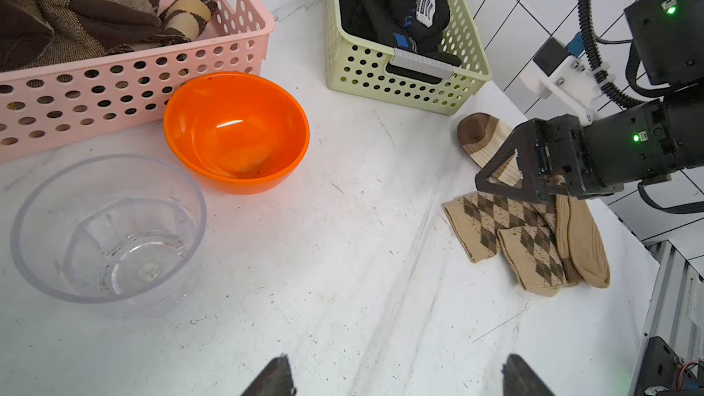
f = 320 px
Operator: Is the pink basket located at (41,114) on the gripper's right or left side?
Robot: left
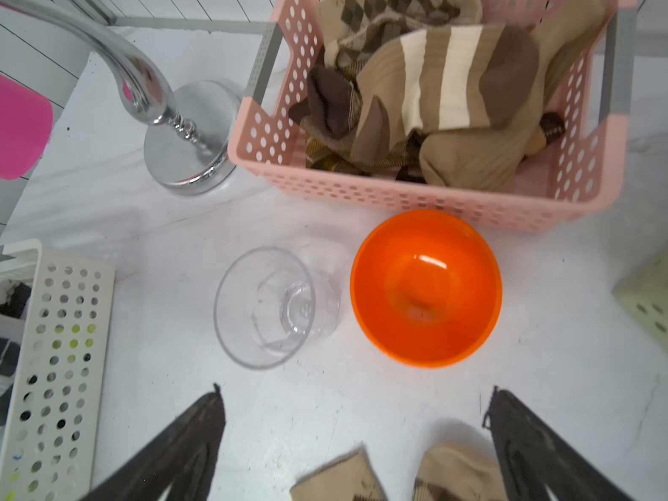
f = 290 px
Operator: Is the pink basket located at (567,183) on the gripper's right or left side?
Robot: right
